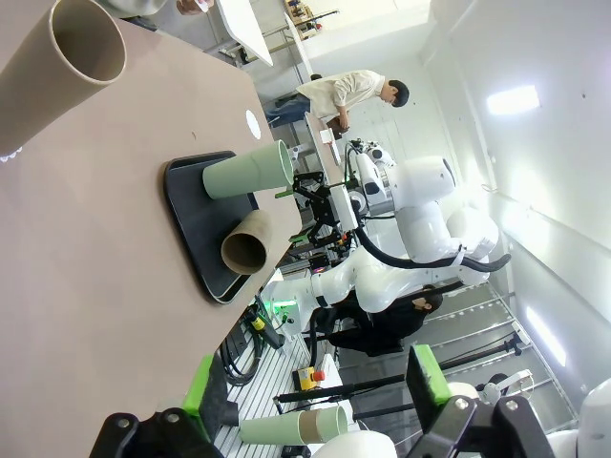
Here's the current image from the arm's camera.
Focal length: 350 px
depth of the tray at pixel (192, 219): 57.0 cm
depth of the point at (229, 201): 72.6 cm
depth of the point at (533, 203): 278.4 cm
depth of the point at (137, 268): 41.2 cm
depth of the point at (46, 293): 26.9 cm
